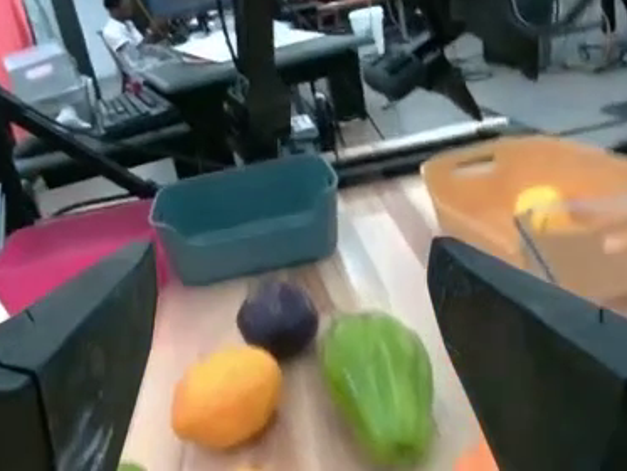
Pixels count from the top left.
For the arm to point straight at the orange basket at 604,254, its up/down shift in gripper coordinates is 13.5 centimetres down.
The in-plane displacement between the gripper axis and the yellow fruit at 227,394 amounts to 2.1 centimetres left and 19.7 centimetres down.
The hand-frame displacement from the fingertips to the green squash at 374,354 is 7.1 centimetres right, 17.2 centimetres down and 19.0 centimetres forward.
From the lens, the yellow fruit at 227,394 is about 34.8 centimetres away.
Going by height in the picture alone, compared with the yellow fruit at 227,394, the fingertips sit higher.
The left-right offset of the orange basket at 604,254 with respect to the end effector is 24.7 centimetres right.
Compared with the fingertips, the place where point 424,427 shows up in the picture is lower.
